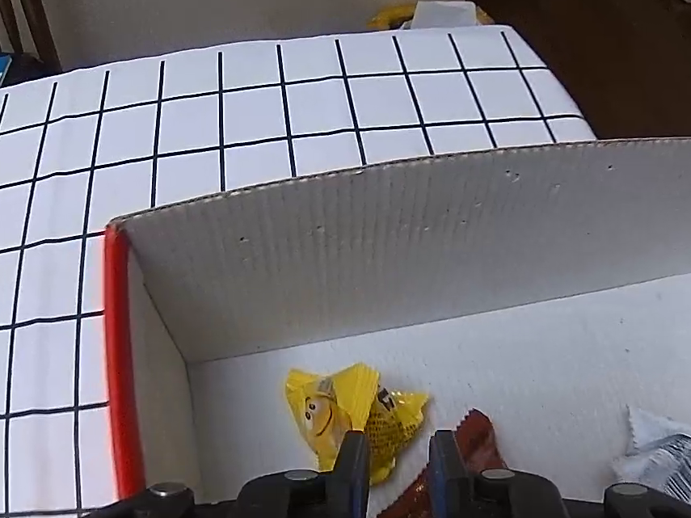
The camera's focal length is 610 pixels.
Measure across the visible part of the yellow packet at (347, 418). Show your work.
Physical size ≈ 5.2 cm
Opposite edges: (289, 403), (412, 435)
Apparent size = √((412 - 289)² + (435 - 403)²) = 127 px
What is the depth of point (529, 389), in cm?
26.8
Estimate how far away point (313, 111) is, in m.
0.339
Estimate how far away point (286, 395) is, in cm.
25.0
